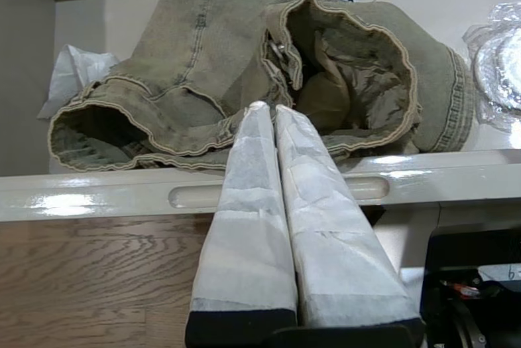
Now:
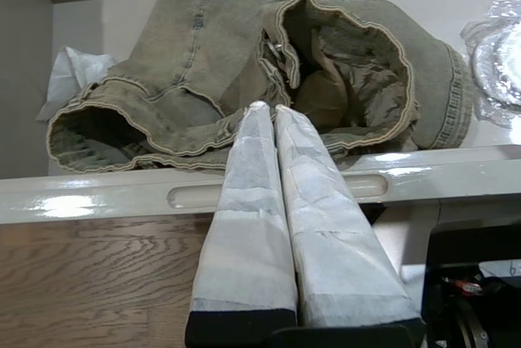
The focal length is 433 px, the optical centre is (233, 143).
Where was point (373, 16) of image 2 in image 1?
[376, 19]
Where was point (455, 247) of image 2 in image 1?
[455, 250]
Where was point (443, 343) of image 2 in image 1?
[441, 346]
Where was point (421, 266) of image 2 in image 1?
[420, 269]
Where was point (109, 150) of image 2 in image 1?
[110, 149]
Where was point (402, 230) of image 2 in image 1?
[401, 233]
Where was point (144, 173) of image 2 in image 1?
[145, 172]
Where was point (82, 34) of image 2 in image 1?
[84, 33]
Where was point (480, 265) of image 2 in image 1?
[479, 269]
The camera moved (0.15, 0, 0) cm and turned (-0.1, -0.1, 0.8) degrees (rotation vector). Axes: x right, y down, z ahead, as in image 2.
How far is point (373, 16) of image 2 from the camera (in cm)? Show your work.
In image 1: (376, 19)
Lens distortion: small
Without the rotation = (376, 19) rotated by (0.1, 0.1, -0.8) degrees = (375, 16)
Parallax in x = 375 - 373 = 2 px, too small to triangulate
Depth ~ 35.3 cm
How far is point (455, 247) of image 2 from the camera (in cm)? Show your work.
In image 1: (455, 250)
Lens distortion: small
Without the rotation = (455, 250) rotated by (0.1, 0.1, -0.8) degrees = (457, 246)
Parallax in x = 457 - 455 = 2 px, too small to triangulate
Depth ~ 56.1 cm
